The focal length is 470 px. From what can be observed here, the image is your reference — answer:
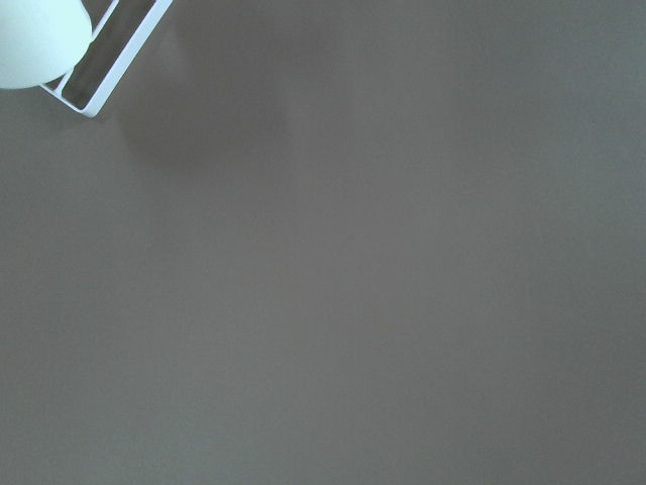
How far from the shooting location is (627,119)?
316mm

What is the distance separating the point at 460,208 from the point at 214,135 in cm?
18.0

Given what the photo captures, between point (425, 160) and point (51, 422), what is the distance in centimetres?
33.0

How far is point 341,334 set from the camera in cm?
33.0

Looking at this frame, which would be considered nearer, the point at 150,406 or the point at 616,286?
the point at 616,286

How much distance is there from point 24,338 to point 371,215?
0.883 feet

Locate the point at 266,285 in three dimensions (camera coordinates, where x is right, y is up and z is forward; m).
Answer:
(-0.040, -0.028, 0.333)

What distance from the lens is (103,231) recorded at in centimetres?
33.9

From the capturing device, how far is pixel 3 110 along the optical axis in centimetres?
34.2

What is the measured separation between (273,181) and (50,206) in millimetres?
164

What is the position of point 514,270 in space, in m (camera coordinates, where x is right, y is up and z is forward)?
(0.131, -0.017, 0.322)

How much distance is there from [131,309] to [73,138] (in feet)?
0.43

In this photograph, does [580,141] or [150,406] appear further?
[150,406]

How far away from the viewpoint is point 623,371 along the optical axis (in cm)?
31.9

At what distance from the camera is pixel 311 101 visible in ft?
1.08

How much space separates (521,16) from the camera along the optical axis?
0.32m

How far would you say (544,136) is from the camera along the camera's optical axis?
32.0 centimetres

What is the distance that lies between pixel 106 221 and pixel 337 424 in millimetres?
220

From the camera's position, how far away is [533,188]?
0.32m

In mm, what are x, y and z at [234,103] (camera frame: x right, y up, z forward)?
(-63, 100, 332)
